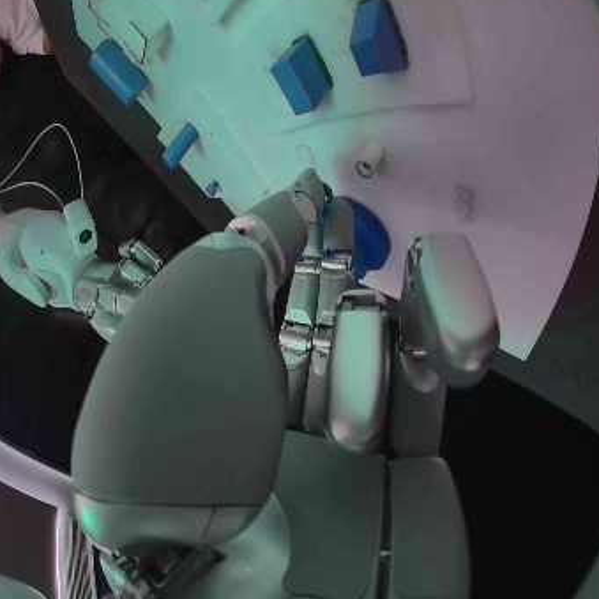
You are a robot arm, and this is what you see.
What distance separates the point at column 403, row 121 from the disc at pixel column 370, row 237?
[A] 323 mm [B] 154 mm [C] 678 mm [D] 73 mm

D

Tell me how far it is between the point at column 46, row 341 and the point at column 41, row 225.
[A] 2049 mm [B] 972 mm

B

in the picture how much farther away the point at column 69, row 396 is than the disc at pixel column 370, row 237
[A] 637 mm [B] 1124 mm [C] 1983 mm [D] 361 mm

A

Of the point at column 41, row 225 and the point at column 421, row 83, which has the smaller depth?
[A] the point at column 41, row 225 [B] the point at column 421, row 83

B

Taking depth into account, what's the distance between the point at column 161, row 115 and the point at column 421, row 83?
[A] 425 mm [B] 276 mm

B

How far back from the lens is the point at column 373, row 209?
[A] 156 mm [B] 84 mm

A

